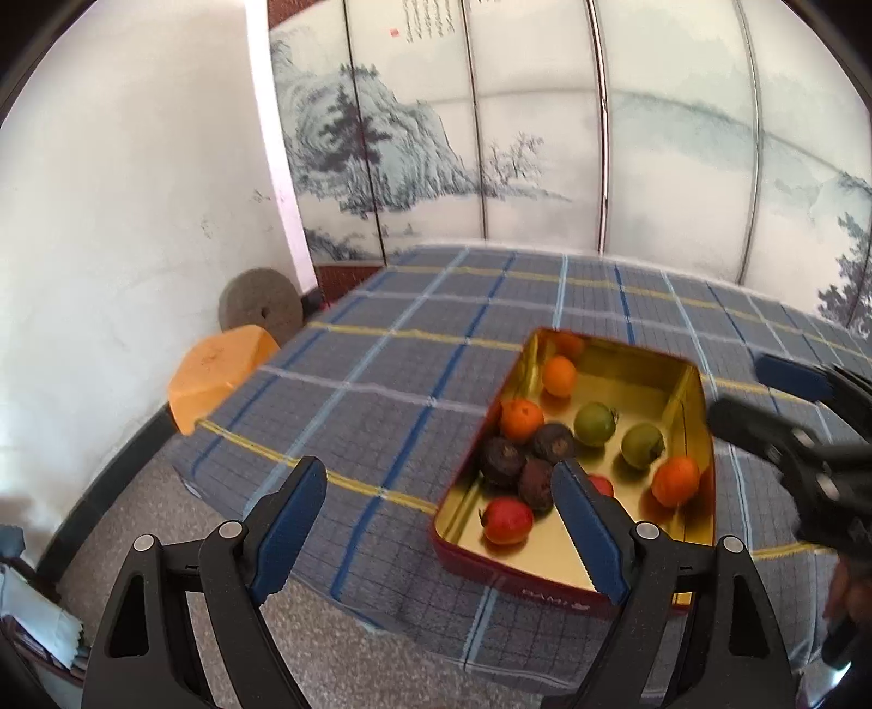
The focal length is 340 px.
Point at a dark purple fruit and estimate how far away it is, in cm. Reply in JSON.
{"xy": [501, 461], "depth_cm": 22.9}
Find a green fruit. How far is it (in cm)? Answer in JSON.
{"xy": [594, 419], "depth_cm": 24.6}
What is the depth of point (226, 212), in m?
1.23
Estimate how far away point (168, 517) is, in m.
0.85
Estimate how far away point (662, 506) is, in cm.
20.2
